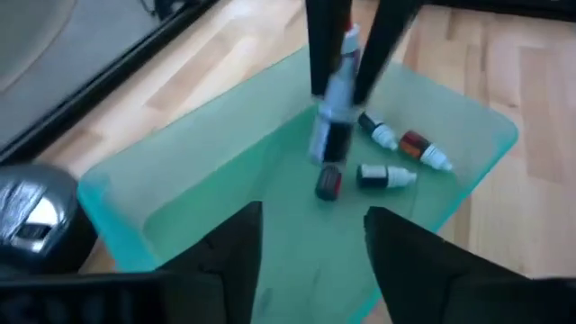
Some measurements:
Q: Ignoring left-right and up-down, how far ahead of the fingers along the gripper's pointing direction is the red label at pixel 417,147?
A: roughly 15.3 centimeters
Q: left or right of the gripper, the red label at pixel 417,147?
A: right
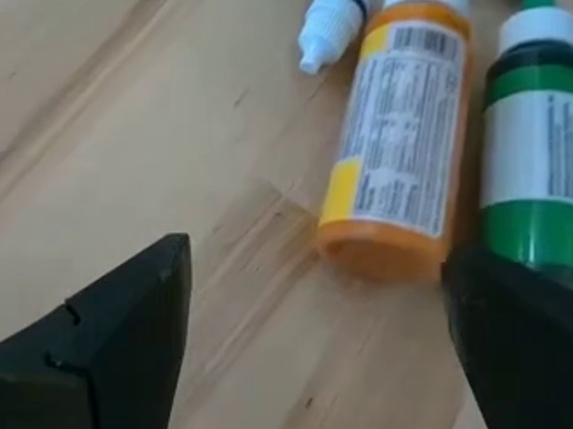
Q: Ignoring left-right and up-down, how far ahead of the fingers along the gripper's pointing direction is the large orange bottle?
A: roughly 4.6 centimeters
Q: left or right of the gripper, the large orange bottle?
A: right
